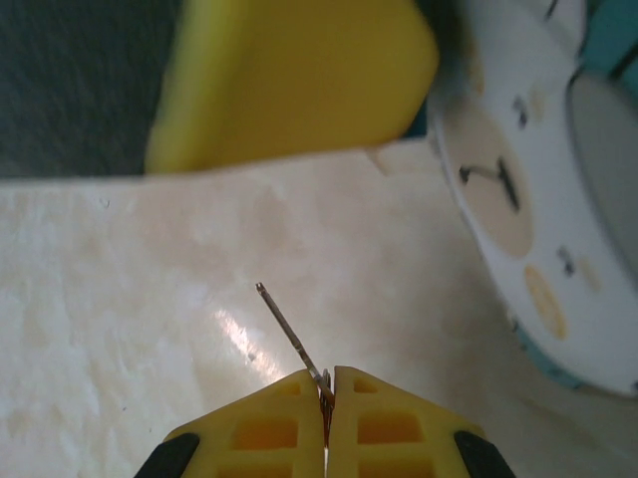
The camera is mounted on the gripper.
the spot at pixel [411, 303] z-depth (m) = 0.126
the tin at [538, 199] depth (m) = 0.058
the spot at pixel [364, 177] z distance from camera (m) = 0.138
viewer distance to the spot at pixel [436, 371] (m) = 0.120
